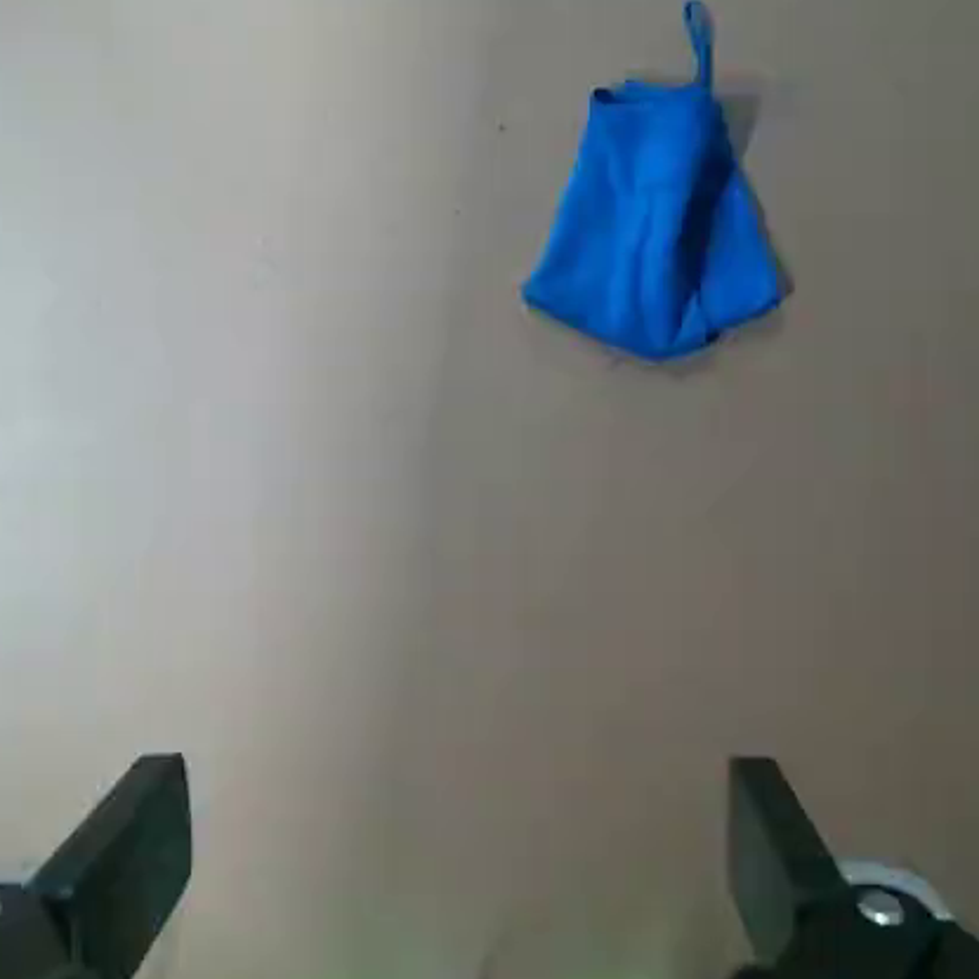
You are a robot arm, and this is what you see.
Is the fingertip distance to the dishcloth @ [659, 227] shorter than 10 inches?
A) No
B) Yes
A)
